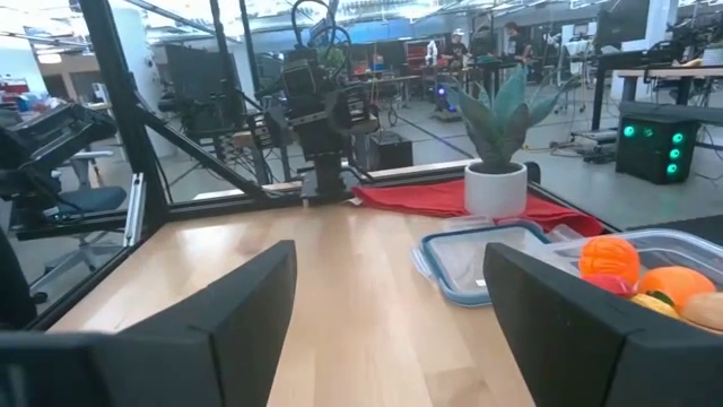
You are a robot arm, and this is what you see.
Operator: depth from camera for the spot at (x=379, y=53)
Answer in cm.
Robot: 446.1 cm
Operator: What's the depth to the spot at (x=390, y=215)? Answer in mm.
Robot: 658 mm
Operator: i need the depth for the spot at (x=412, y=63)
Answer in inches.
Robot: 177.5 in
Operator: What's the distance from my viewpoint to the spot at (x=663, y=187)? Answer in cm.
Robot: 275.4 cm
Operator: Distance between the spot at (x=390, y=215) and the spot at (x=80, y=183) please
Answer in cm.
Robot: 344.7 cm
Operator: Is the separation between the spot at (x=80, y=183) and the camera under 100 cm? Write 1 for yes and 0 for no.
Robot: 0
